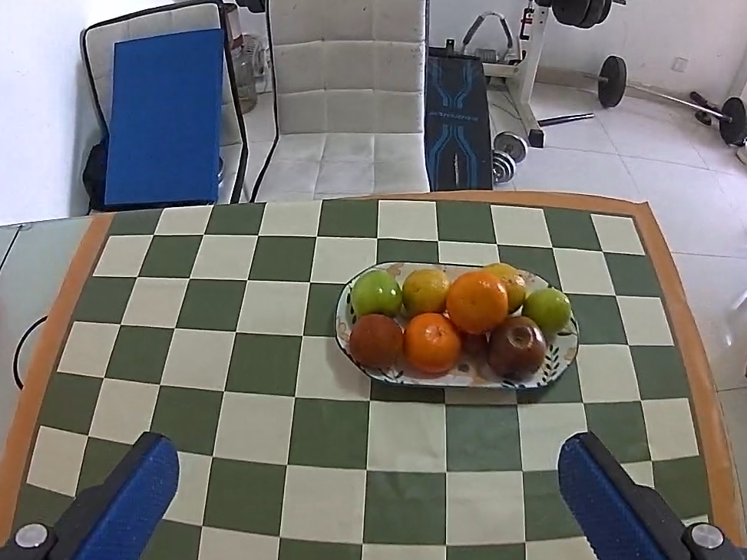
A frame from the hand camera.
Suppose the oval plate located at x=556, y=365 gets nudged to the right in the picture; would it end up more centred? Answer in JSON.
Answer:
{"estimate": "no"}
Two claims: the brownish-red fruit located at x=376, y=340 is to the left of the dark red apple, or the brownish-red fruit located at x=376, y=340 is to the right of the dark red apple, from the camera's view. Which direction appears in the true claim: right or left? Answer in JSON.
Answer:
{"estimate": "left"}
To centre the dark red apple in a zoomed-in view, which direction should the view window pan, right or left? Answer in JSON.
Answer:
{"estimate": "right"}
